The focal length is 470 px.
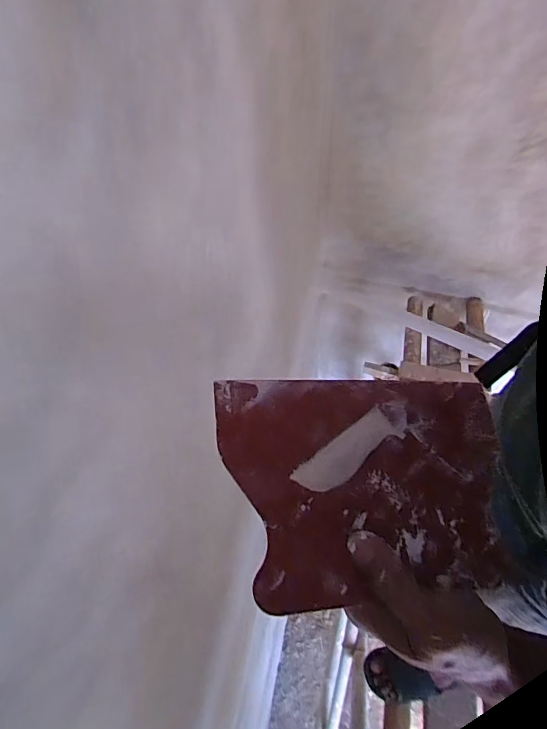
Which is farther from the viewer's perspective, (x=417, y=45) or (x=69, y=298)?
(x=417, y=45)

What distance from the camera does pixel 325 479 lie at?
0.31 metres

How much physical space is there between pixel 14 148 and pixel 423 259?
6.036 ft

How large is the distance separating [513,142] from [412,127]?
0.32 meters

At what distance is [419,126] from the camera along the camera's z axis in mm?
1544

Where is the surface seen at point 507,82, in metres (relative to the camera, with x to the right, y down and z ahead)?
(0.682, -0.825, 1.379)

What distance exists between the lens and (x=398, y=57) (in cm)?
140.4

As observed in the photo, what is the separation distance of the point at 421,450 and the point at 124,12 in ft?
1.30

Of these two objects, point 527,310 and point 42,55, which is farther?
point 527,310

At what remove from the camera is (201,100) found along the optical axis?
20.38 inches

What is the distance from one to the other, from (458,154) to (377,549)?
1.63 metres

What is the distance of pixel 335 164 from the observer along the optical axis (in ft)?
5.54

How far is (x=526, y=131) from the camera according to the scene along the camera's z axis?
1.46m

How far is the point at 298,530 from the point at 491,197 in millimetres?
1699

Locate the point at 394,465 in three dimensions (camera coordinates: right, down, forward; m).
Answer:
(0.084, 0.070, 0.328)

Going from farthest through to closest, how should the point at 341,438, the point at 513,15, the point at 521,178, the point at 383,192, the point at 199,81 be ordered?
the point at 383,192, the point at 521,178, the point at 513,15, the point at 199,81, the point at 341,438

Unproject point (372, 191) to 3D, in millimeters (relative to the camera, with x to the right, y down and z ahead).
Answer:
(367, -642, 1755)

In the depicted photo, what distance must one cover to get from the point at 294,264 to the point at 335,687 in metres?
1.84

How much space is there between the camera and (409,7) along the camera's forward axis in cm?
130.5

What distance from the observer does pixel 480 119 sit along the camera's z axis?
147.6 centimetres

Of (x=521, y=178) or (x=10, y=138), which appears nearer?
(x=10, y=138)

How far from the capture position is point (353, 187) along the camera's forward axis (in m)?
1.75

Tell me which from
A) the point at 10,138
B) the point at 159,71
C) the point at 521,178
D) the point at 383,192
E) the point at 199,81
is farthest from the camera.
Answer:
the point at 383,192
